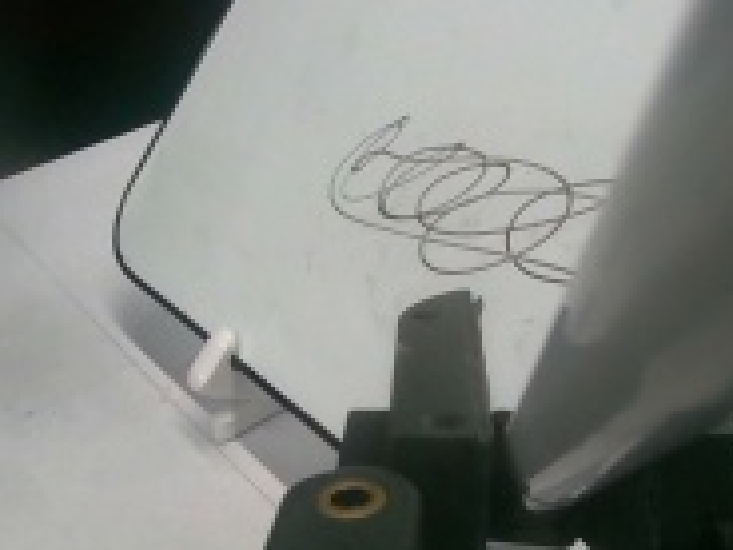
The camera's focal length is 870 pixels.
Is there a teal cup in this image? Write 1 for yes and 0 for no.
0
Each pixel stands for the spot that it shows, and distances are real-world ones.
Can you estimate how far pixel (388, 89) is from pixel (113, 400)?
roughly 158 mm
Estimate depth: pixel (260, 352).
roughly 284 mm
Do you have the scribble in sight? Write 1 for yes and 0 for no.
1
